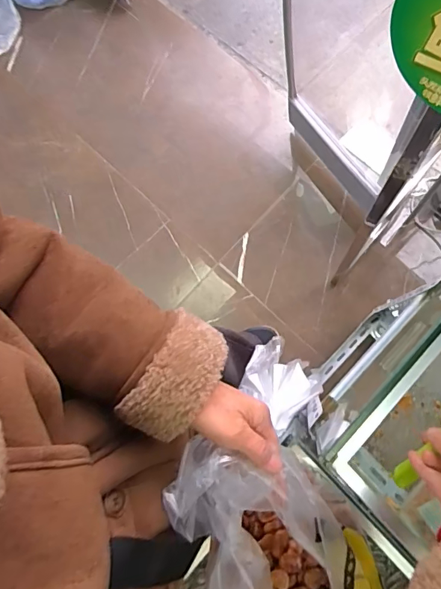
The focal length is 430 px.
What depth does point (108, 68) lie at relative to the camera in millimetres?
1512

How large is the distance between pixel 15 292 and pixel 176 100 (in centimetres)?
127.6

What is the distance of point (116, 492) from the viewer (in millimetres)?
424

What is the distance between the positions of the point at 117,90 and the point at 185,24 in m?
0.358

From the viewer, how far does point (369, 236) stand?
4.185 feet

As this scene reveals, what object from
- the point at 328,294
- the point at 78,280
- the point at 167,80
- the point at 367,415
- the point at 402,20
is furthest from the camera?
the point at 167,80

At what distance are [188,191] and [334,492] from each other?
1.075 metres

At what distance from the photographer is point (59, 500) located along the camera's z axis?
248mm

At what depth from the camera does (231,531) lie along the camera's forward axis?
494mm

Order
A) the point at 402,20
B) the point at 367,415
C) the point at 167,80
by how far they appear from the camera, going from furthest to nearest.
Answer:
1. the point at 167,80
2. the point at 367,415
3. the point at 402,20

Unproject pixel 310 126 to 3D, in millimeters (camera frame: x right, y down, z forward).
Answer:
(285, -532, 1230)

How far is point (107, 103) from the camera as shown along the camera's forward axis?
1.481 m

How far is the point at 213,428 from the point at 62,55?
159.8 centimetres

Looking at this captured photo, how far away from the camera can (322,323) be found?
4.152ft

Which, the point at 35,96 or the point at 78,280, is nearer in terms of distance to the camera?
the point at 78,280

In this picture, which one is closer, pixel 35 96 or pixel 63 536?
pixel 63 536

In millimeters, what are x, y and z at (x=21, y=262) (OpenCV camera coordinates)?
(-151, -33, 378)

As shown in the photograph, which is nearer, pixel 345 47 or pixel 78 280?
pixel 78 280

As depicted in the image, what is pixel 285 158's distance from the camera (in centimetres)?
138.4

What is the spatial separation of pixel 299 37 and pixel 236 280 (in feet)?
3.083

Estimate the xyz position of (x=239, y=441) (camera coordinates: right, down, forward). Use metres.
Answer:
(0.023, 0.119, 0.397)

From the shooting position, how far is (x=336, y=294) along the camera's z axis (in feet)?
4.222

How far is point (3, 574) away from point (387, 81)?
1558 millimetres
